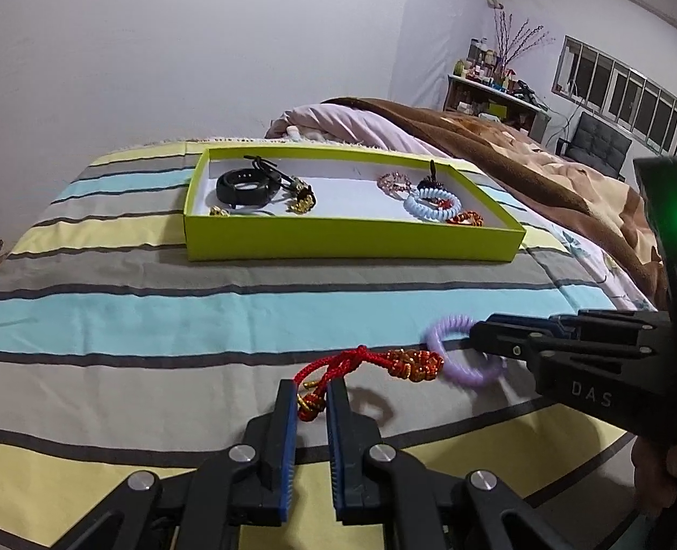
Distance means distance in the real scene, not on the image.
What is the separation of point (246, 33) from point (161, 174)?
1.109 meters

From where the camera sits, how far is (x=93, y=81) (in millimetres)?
730

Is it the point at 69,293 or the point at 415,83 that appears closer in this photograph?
the point at 69,293

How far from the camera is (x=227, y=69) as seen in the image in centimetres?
105.6

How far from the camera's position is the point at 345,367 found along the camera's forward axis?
0.426ft

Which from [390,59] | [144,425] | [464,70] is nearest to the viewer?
[144,425]

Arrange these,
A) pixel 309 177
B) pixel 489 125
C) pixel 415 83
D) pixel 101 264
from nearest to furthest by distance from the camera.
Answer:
pixel 101 264
pixel 309 177
pixel 489 125
pixel 415 83

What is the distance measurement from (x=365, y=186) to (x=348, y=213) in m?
0.072

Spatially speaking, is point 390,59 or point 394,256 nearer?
point 394,256

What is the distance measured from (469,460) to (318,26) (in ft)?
5.288

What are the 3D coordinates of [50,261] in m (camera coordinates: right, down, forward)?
(-0.212, -0.016, 0.177)

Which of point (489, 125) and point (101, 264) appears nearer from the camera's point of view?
point (101, 264)

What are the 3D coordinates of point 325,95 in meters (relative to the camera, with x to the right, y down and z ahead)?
(-0.045, -0.884, 1.455)

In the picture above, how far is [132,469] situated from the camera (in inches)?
3.84

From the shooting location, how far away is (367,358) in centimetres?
13.1

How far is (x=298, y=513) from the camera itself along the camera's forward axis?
4.00 inches

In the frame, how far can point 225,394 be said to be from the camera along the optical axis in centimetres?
13.7

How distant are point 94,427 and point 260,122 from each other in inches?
56.20

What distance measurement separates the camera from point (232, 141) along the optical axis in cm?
40.4

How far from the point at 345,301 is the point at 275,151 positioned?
19.5 cm

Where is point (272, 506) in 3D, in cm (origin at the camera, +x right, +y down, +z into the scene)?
(-1.3, 5.0, 5.7)

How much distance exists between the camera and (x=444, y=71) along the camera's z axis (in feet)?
6.458

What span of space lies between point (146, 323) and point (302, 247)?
4.32 inches
